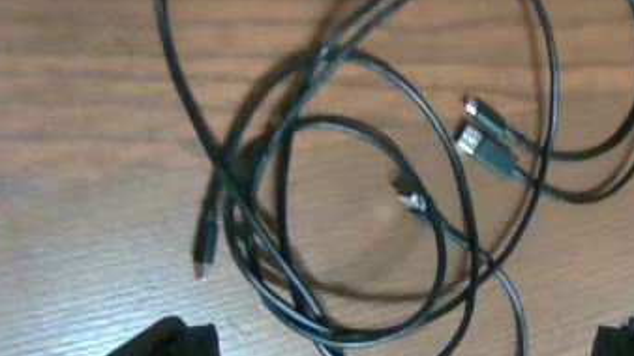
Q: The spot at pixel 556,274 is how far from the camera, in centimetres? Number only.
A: 36.1
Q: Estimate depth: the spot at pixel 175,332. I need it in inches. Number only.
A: 3.8
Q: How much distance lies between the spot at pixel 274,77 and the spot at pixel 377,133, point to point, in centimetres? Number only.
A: 6.1
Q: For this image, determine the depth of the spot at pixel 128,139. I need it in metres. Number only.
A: 0.278
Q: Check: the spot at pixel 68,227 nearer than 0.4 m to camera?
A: yes
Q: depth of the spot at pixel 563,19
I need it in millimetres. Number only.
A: 352
